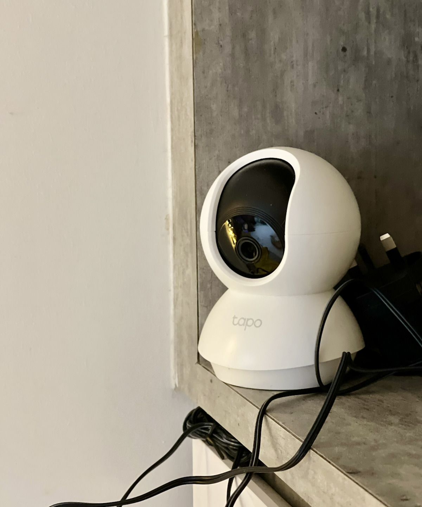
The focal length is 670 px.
The surface at column 46, row 92 is further than the white camera base at column 275, row 339 by how much?
Around 5.8 cm.

Taking depth into account, what's the distance between the tapo security camera at column 279, row 269 and the white camera base at column 275, row 339?
Around 3.4 cm.

Which would the camera see as farther away: the surface at column 108, row 17 or the black lens housing at column 254, row 217?
The surface at column 108, row 17.

What's the depth to the surface at column 147, row 68?
Around 40.8 cm.

How far away from the viewer does the tapo security camera at column 279, row 269 sit?
Around 32.0 cm.

Range to the surface at column 76, row 386?
Around 39.5 cm.

What is the Euclidean distance between the black lens housing at column 254, row 217 and the surface at column 108, row 17?
Around 16.3 cm.

